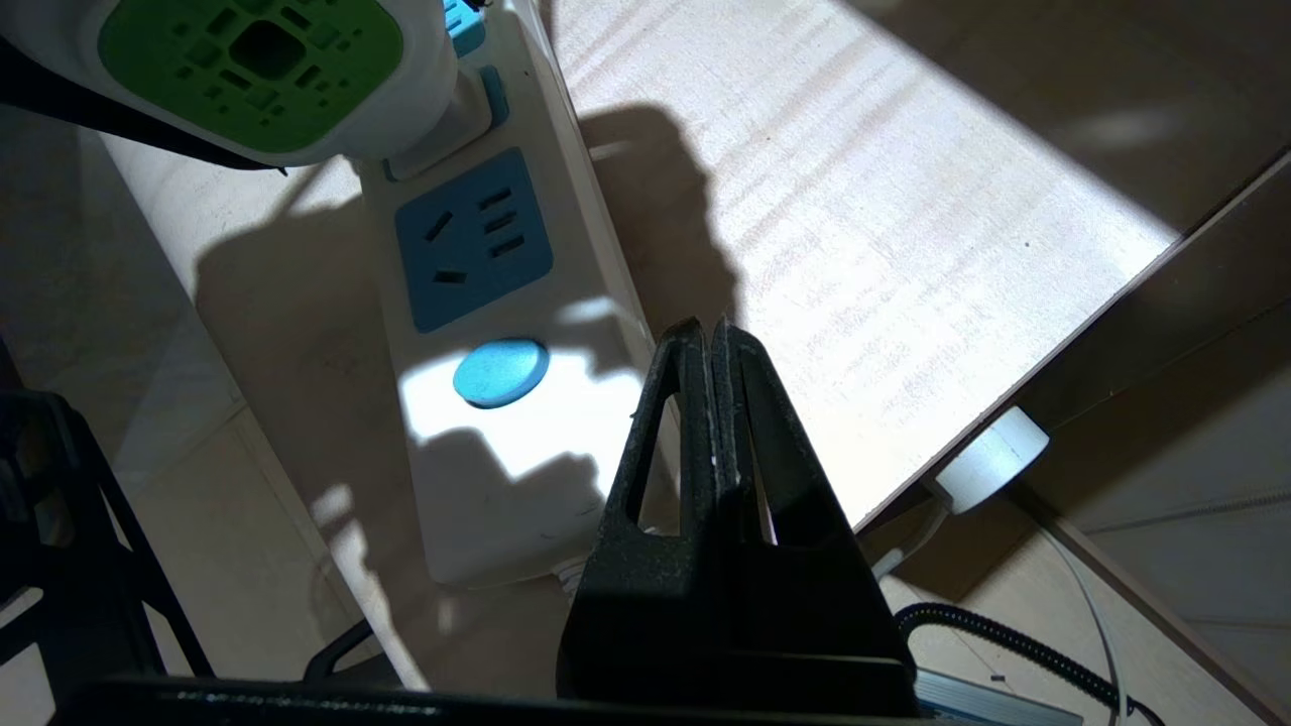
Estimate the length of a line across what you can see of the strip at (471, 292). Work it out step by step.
Physical span ≈ 5.7 cm
Edge pixels: (382, 309), (626, 264)
Apparent span = √((626 − 382)² + (309 − 264)²) = 248 px
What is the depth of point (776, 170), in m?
0.162
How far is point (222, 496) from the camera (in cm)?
96.2
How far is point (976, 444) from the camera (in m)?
0.165
